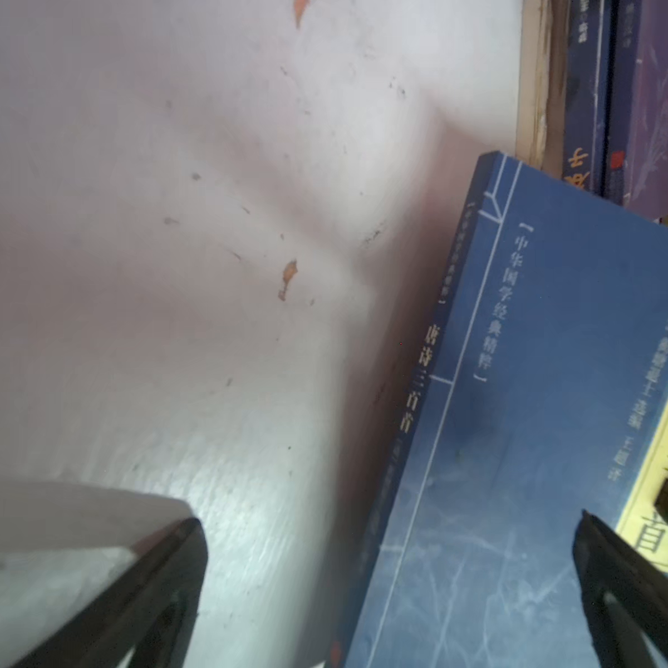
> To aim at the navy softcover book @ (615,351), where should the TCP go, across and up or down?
Right by 7.8cm and up by 2.4cm
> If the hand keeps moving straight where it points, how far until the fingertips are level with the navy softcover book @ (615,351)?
4.8cm
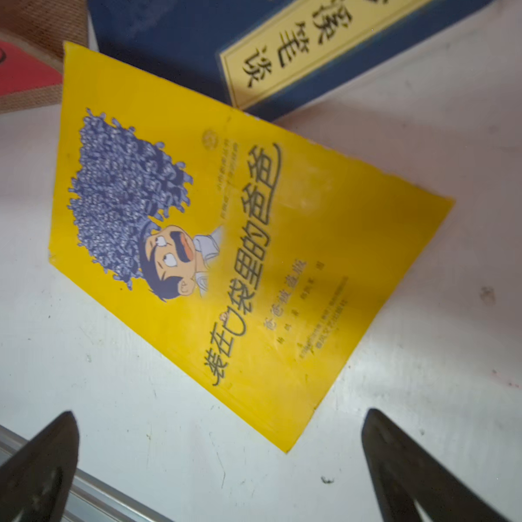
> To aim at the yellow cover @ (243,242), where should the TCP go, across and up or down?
Right by 1.0cm and up by 2.8cm
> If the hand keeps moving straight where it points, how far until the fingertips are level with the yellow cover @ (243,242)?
7.7cm
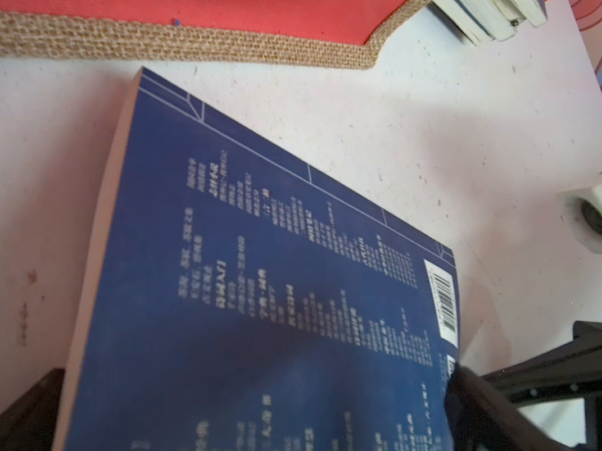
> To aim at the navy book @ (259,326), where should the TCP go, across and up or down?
Right by 0.1cm and up by 0.7cm
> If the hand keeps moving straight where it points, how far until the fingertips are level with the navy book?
1.3cm
